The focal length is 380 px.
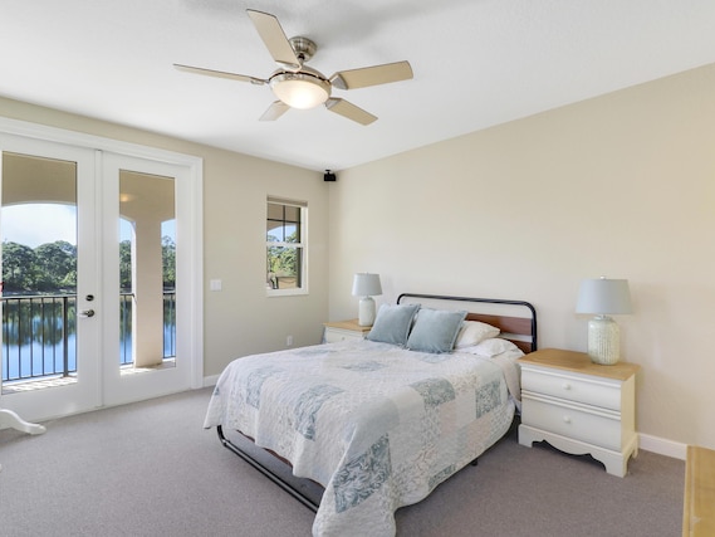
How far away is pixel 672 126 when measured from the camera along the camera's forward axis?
264cm

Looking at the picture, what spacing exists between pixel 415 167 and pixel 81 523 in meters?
3.97

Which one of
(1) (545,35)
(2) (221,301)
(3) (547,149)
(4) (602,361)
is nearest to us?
(1) (545,35)

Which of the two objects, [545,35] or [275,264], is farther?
[275,264]

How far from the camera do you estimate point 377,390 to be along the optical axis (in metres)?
2.17

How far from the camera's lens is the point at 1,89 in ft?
9.88

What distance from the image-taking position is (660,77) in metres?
2.66

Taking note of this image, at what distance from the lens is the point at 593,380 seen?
2.46 metres

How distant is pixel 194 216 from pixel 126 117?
3.57ft

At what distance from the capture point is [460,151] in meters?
3.87

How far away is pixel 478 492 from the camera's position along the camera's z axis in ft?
7.39

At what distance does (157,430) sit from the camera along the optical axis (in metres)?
3.17

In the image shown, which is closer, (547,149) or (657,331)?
(657,331)

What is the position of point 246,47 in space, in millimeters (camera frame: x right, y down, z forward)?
(-680, -1366, 2367)

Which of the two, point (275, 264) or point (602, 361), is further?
point (275, 264)

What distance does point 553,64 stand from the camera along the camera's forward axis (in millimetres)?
2506

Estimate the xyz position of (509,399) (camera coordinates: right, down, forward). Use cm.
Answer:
(118, 101, 289)

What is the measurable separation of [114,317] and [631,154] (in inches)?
184

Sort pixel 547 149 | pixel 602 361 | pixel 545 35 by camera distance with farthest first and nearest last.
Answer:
pixel 547 149
pixel 602 361
pixel 545 35

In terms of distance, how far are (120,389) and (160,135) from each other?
2552 millimetres

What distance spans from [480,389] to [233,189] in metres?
3.45

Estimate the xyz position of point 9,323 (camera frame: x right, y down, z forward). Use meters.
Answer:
(-2.89, 0.46, 3.25)

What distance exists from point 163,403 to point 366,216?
9.99 ft
